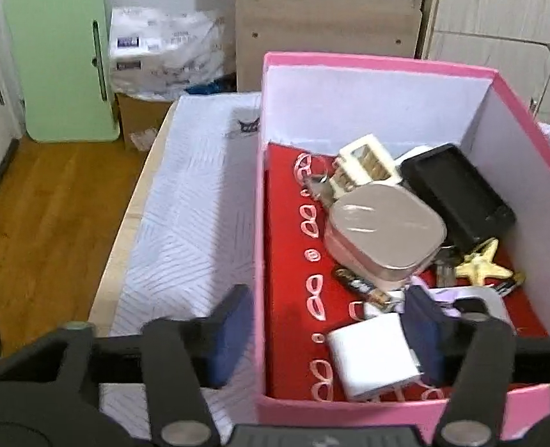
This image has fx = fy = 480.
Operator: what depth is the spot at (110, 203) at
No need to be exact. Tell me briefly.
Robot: Maybe 1.4 meters.
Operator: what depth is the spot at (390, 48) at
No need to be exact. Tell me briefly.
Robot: Maybe 1.1 meters.
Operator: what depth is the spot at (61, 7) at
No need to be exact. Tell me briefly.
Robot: Maybe 1.3 meters.
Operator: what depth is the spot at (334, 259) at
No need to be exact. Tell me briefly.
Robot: Maybe 0.3 meters.
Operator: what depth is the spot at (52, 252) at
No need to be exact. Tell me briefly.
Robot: Maybe 1.3 meters.
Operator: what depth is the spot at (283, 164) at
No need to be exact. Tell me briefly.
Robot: Maybe 0.4 meters.
